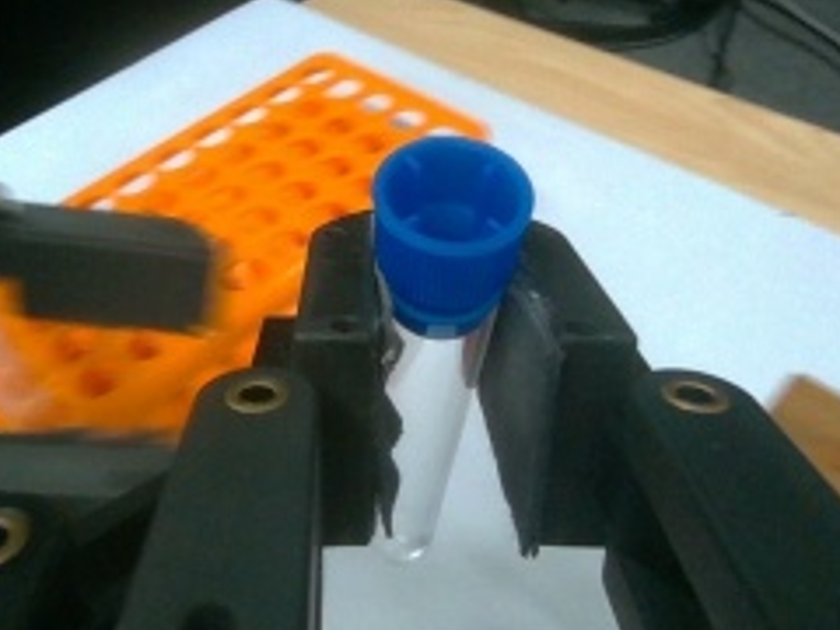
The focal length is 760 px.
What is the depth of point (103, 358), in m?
0.28
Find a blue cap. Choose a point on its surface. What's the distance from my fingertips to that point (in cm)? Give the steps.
Where the fingertips would meet: at (415, 281), depth: about 11.2 cm
Blue cap: at (453, 190), depth: about 7.0 cm
Ahead = object depth - fingertip depth = 7.0 - 11.2 = -4.2 cm
Right of the fingertips: about 0.0 cm
Down from the fingertips: about -1.1 cm
Total distance = sqrt(ahead^2 + right^2 + down^2) = sqrt((-4.2)^2 + 0.0^2 + (-1.1)^2) = 4.3 cm
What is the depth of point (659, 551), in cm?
6.9
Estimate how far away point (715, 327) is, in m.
0.31
